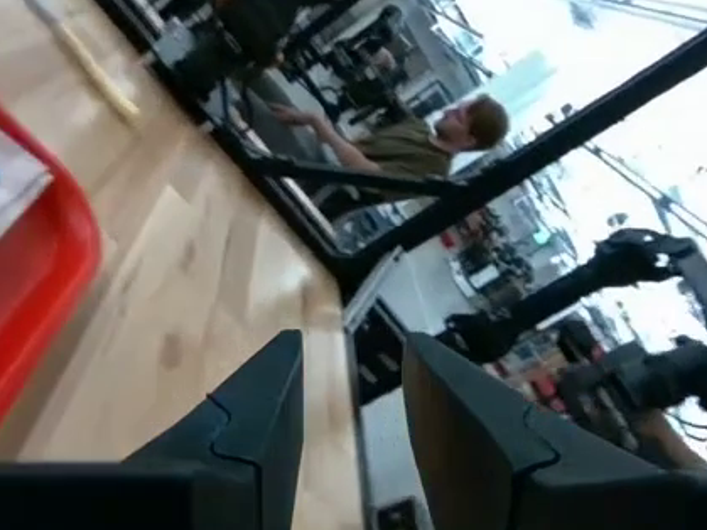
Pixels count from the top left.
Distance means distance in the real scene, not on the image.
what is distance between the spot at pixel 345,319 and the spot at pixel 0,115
About 52.9 cm apart.
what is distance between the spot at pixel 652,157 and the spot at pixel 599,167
About 37.7 cm apart.
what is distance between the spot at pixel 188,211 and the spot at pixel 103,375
About 25.4 cm apart.
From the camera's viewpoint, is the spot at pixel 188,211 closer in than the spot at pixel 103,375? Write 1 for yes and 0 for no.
0
